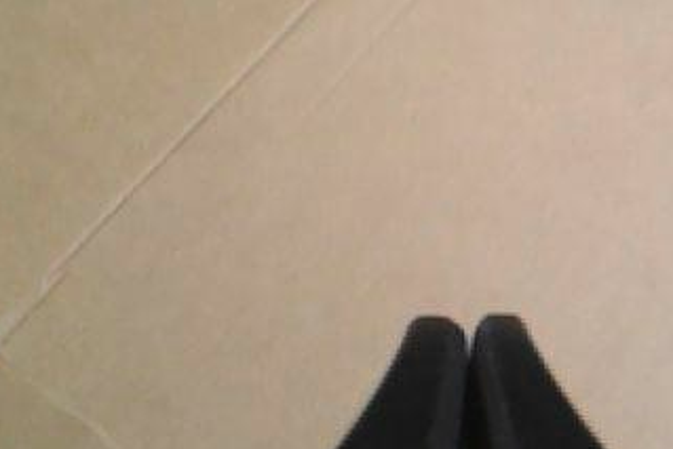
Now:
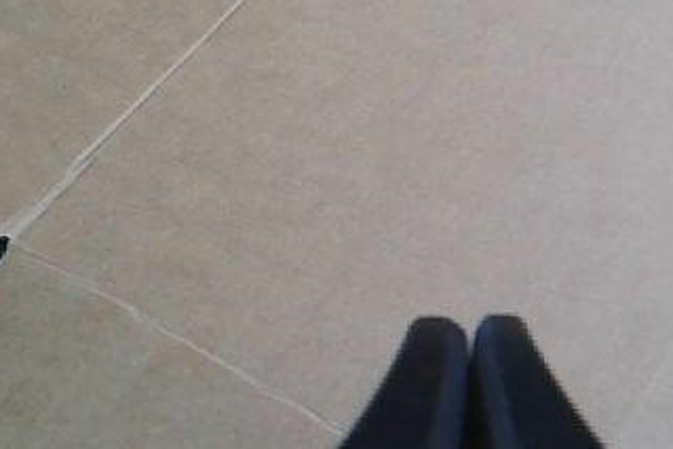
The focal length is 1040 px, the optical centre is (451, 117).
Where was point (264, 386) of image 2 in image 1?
out of view
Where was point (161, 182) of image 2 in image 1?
[127, 305]
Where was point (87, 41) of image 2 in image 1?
[62, 131]
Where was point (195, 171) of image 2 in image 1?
[158, 298]
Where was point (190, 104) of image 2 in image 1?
[158, 222]
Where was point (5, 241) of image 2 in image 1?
out of view
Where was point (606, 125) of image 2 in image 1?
[518, 302]
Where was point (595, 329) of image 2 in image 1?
out of view
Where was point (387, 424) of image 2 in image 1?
on the gripper
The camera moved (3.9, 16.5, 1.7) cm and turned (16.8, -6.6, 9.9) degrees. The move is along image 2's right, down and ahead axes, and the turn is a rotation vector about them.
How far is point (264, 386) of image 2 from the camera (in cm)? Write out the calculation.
Match in image 1: out of view, so can't triangulate
Depth: about 28.0 cm
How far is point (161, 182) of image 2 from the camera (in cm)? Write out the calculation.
Match in image 1: (127, 305)
Lens distortion: small
With the camera's turn undone = (127, 305) rotated by (-16.8, 6.6, -9.9) degrees = (294, 685)
Disparity in y = 685 - 182 = 503 px
Pixels from centre = 685 - 117 = 568 px
Depth = (focal length * move down - pixels from centre * move ahead) / disparity = (1040 * 16.5 - 568 * 1.7) / 503 = (17160 - 965.6) / 503 = 16194.4 / 503 = 32.2 cm
